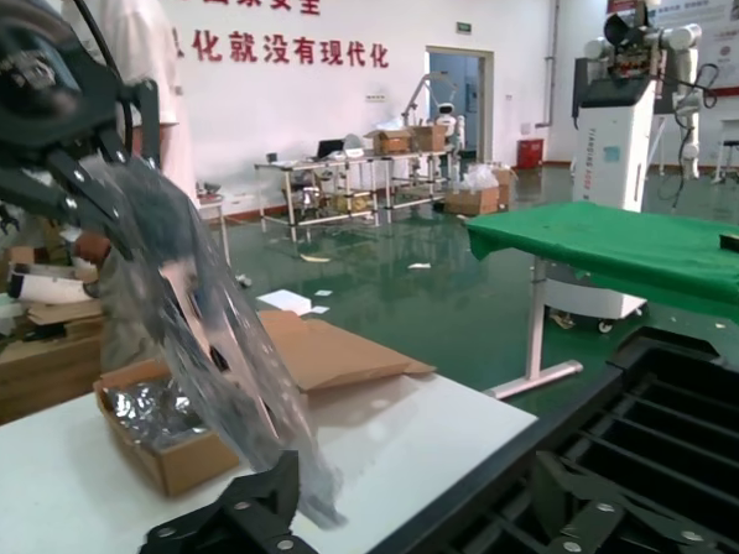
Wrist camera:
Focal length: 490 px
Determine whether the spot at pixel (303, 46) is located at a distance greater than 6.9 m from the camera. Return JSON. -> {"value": false}
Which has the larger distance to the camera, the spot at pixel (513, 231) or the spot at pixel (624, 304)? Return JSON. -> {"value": "spot at pixel (624, 304)"}
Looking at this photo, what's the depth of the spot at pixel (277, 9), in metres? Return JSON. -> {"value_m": 4.99}
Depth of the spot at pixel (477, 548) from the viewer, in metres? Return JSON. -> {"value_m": 0.28}
